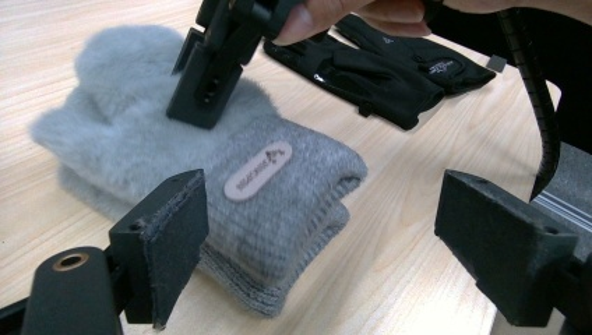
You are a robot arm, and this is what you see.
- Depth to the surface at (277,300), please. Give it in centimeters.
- About 14.9 cm.
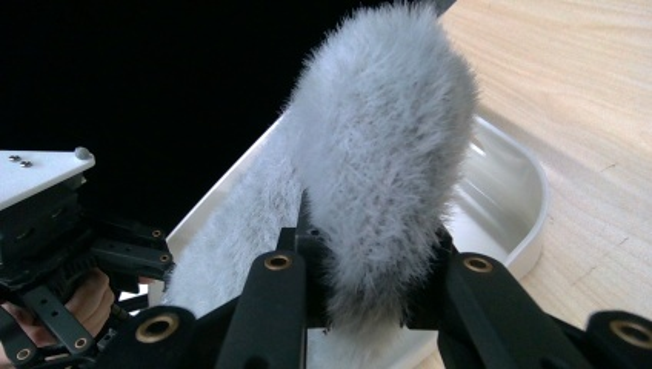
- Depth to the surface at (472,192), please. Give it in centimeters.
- About 26.9 cm.
